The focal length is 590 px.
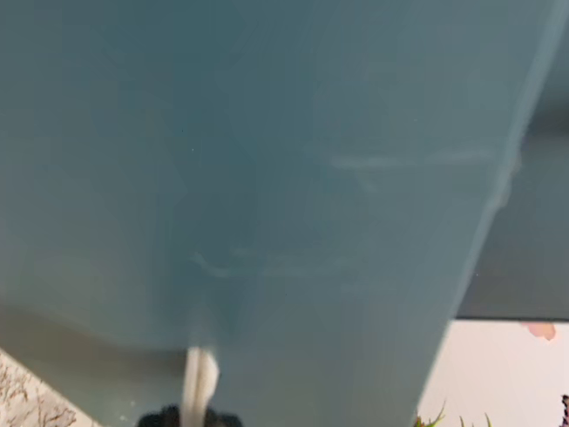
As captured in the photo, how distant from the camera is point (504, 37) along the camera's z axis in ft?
0.151

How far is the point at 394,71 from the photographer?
0.155 ft

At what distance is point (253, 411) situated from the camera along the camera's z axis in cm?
11.3

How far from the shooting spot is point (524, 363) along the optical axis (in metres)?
0.628
